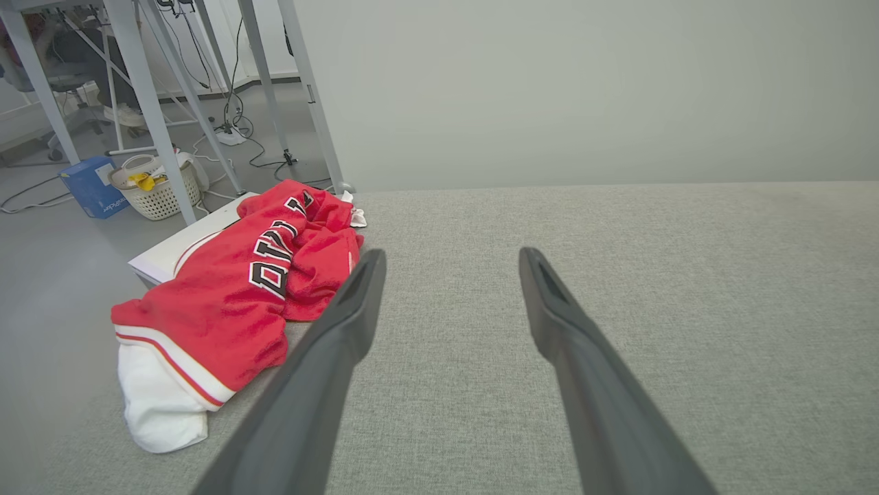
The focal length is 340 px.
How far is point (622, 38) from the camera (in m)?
0.483
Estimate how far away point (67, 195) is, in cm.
132.8
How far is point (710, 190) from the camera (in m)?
0.393
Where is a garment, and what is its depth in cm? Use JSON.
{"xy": [233, 295], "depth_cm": 24.7}
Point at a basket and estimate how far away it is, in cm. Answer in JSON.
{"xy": [155, 192], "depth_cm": 103.0}
